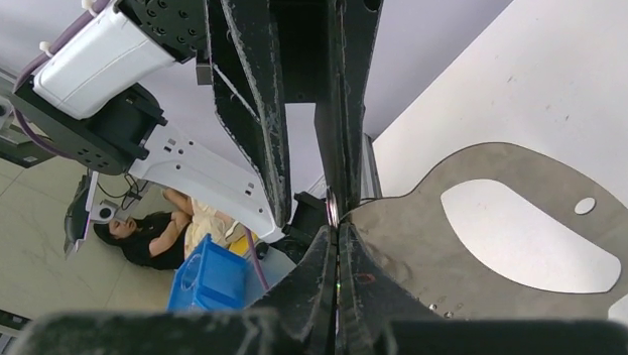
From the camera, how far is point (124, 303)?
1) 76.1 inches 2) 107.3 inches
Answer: 2) 107.3 inches
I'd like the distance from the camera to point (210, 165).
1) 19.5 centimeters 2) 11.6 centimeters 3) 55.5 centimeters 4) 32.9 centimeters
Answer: 3) 55.5 centimeters
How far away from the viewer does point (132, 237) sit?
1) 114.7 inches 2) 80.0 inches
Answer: 1) 114.7 inches
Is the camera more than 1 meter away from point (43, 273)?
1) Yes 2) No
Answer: 1) Yes
